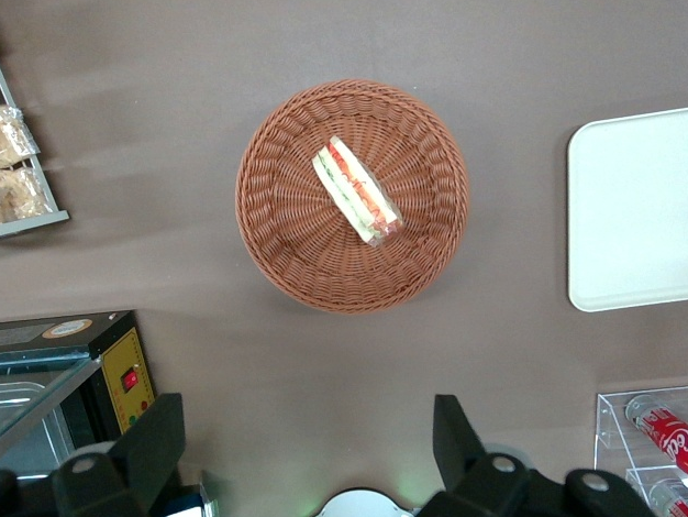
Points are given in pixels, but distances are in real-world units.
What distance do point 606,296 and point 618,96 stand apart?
0.899 ft

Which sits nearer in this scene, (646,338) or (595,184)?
(595,184)

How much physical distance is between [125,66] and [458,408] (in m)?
0.608

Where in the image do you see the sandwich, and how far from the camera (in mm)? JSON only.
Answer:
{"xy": [354, 191], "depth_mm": 492}

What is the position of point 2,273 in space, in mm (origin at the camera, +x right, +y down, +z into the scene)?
(-511, 22, 634)

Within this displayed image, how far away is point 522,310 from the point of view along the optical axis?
62.7 cm

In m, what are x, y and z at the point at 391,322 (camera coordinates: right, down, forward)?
(0.071, 0.096, 0.637)

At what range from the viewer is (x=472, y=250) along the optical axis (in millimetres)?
606

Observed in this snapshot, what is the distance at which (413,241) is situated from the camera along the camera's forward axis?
1.936ft

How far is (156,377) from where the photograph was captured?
67.2 cm

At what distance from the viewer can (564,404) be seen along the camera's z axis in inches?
26.15

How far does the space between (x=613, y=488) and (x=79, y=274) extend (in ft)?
2.312

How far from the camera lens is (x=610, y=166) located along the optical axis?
22.42 inches

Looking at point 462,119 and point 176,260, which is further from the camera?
point 176,260

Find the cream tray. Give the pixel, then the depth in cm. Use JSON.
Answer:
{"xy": [637, 209], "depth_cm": 58.3}

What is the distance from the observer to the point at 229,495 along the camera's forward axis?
72.7 centimetres

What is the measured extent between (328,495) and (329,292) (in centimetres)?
38.3

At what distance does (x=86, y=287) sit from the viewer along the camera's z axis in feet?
2.087

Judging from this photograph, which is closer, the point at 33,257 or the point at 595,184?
the point at 595,184

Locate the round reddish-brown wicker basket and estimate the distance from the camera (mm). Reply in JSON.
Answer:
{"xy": [277, 220], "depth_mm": 589}
